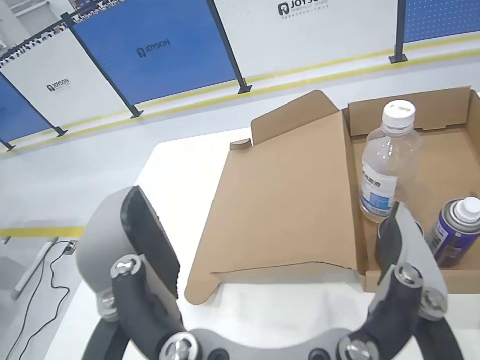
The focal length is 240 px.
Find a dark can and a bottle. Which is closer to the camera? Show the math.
Dark can: pixel (463, 220), depth ≈ 23.3 cm
Bottle: pixel (391, 152), depth ≈ 25.7 cm
Comparison: 23.3 < 25.7
Closer to the camera: dark can
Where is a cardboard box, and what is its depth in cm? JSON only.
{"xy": [285, 218], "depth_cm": 36.7}
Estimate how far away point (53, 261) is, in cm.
162.3
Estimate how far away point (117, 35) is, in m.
2.246
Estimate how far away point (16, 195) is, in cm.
248.2
